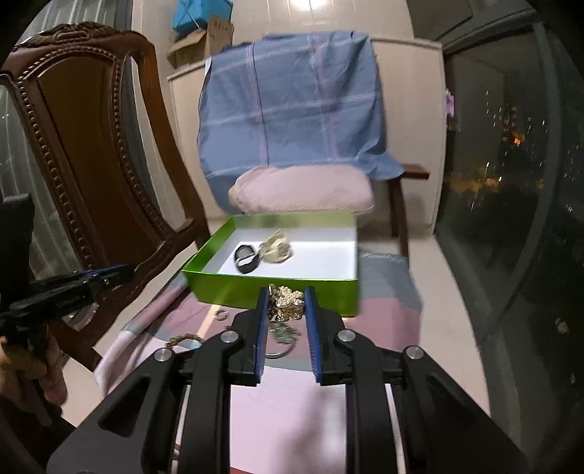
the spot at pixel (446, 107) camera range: 0.772 m
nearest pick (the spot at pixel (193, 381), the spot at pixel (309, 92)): The spot at pixel (193, 381)
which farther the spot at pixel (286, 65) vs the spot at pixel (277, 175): The spot at pixel (286, 65)
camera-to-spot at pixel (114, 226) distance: 0.278 m
